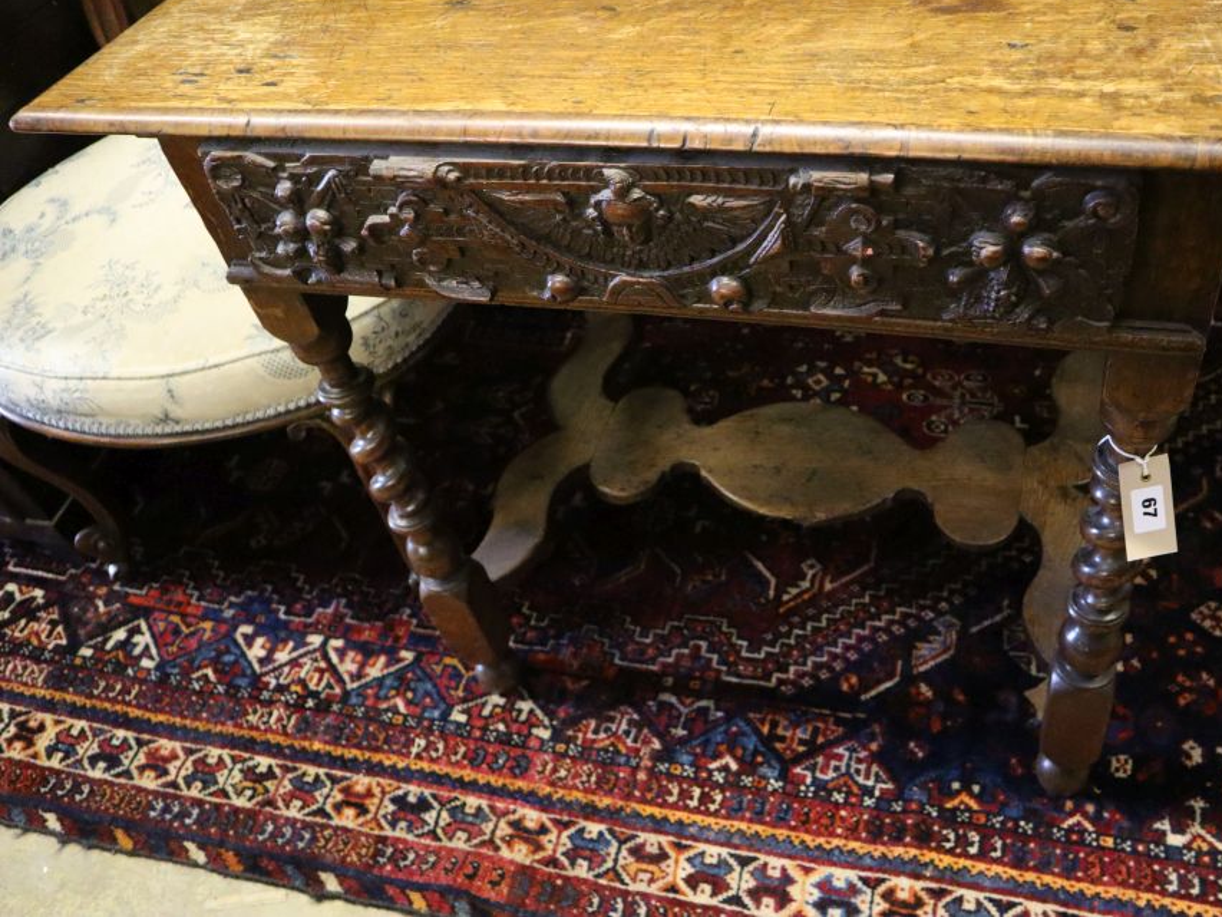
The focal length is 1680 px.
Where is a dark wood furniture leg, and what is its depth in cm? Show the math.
Location: (1135, 428)
Opposite edges: (1053, 794), (1199, 178)
Span in the image = sqrt((1199 - 1053)^2 + (794 - 178)^2) = 633 px
Actual span ≈ 45.3 cm
Depth = focal length * actual span / span in the image = 1680 * 45.3 / 633 = 120.2 cm
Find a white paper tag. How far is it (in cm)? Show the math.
Location: (1148, 508)
Opposite edges: (1149, 557), (1151, 457)
Span in the image = sqrt((1151 - 1149)^2 + (557 - 457)^2) = 100 px
Actual span ≈ 7.5 cm
Depth = focal length * actual span / span in the image = 1680 * 7.5 / 100 = 126.0 cm
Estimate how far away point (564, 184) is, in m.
1.144
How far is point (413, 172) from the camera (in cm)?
116.4
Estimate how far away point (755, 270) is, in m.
1.162
